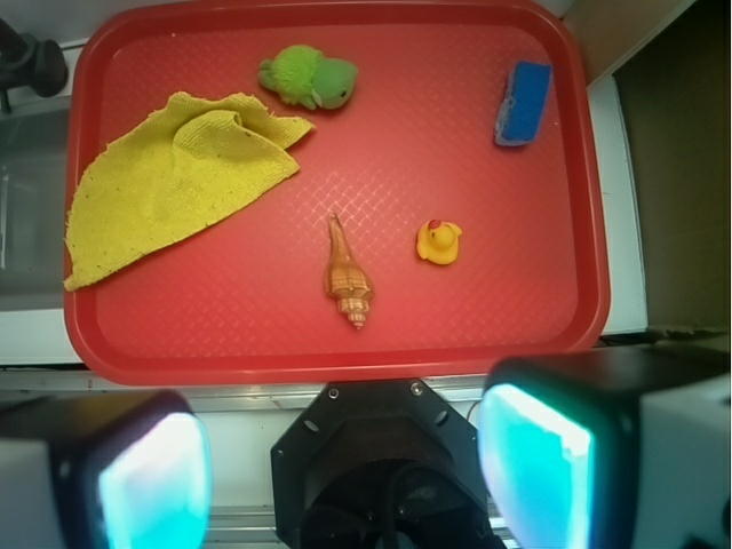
The breadth of the yellow cloth is about 9 cm.
A string stretched from the tray at (343, 342) to the yellow cloth at (173, 183) would measure 17 cm.
The camera is separated from the tray by 28 cm.
